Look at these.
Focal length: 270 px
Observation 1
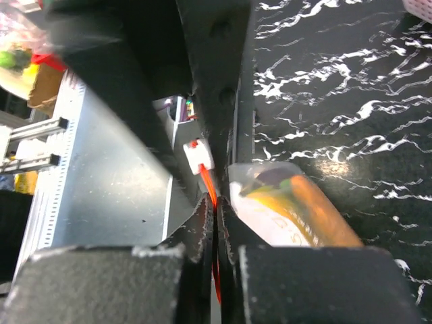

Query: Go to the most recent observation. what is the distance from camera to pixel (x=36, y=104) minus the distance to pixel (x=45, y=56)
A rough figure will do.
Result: 31 cm
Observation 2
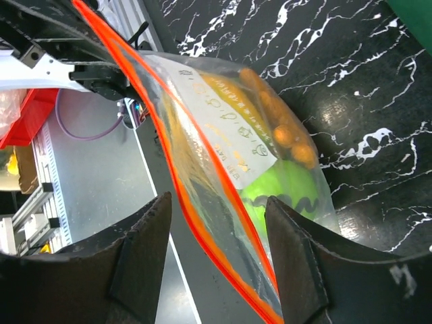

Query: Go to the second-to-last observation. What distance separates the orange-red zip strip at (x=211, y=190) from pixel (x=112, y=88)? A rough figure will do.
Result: 7 cm
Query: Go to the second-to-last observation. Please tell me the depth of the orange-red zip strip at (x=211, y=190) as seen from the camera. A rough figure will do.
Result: 13 cm
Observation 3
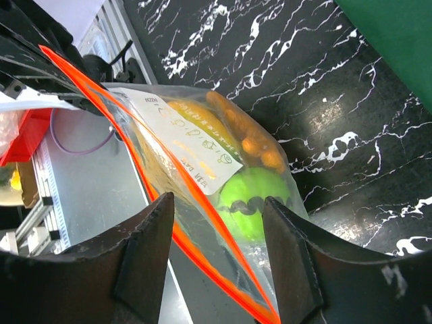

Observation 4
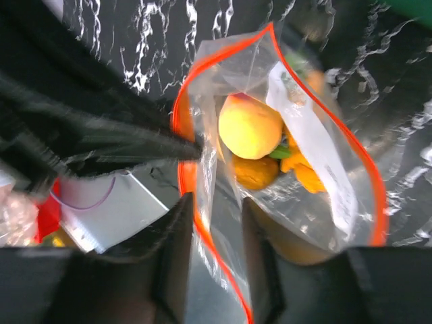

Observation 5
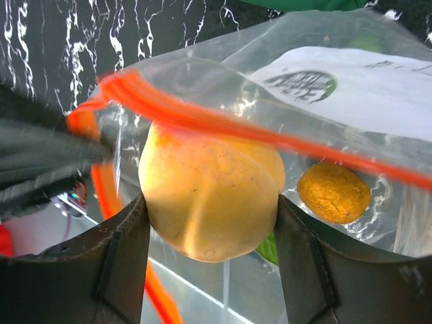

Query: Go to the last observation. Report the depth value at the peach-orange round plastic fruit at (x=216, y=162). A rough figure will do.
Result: 11 cm
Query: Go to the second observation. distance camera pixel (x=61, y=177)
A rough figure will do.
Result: 72 cm
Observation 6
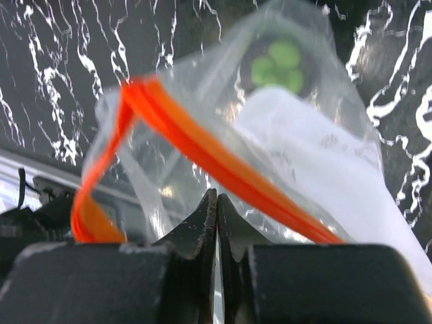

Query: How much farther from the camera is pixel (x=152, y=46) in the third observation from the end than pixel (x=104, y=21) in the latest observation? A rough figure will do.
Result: 12 cm
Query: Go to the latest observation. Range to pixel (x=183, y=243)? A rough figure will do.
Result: 8 cm
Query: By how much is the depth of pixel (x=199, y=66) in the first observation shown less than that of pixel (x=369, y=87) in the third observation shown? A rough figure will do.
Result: 20 cm
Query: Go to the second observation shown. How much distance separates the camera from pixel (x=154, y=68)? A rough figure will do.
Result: 16 cm
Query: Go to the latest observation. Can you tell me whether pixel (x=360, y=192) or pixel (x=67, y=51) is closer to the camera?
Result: pixel (x=360, y=192)
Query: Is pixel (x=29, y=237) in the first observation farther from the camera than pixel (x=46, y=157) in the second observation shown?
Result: no
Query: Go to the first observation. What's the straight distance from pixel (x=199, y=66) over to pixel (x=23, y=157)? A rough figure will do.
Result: 85 cm
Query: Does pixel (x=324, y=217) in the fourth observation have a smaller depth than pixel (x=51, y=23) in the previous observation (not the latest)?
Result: yes
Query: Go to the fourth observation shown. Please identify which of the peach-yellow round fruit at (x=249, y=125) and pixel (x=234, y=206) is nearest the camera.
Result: the peach-yellow round fruit at (x=249, y=125)
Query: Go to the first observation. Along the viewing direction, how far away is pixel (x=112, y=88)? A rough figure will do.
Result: 9 cm
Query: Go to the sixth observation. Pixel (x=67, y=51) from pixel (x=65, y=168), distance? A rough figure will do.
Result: 21 cm
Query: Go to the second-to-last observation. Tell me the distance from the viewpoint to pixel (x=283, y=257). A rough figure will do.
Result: 12 cm
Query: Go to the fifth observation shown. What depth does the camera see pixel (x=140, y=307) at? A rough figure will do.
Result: 11 cm
